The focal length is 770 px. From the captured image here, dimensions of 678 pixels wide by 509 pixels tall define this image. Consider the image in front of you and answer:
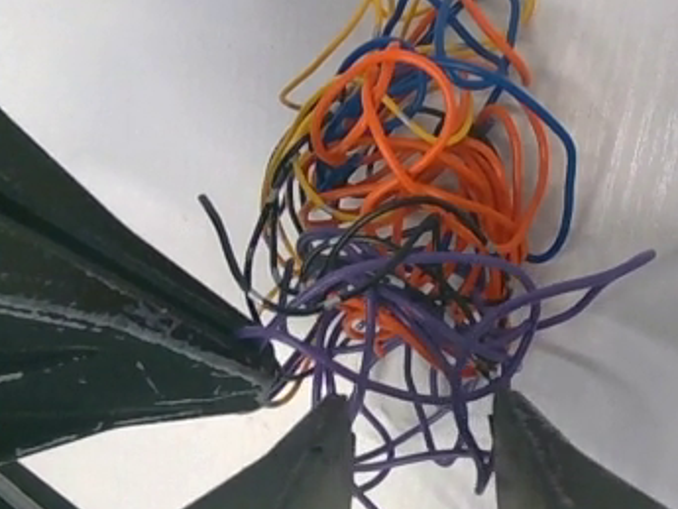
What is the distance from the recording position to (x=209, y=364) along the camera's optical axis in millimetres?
138

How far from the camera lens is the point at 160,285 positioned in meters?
0.13

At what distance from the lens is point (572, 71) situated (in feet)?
0.52

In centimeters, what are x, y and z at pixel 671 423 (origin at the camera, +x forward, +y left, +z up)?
(14.9, -6.8, -3.5)

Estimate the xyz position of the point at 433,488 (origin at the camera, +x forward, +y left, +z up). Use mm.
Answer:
(192, -24, -60)

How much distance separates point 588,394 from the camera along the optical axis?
0.16m

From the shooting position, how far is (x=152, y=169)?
0.852ft

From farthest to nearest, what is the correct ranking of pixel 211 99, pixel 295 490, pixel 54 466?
pixel 54 466 > pixel 211 99 > pixel 295 490

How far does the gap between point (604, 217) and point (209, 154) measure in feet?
0.42

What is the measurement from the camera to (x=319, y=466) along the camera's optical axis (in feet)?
0.34

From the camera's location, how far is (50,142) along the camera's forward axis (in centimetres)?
30.1

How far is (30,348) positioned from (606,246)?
0.360 ft

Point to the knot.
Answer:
(417,211)

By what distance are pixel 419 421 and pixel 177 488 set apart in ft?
0.38

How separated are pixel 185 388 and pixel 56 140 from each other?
18.5 centimetres

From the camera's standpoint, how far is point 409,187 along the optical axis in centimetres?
15.5

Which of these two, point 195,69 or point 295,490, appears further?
point 195,69

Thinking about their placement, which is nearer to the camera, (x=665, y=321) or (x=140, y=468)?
(x=665, y=321)
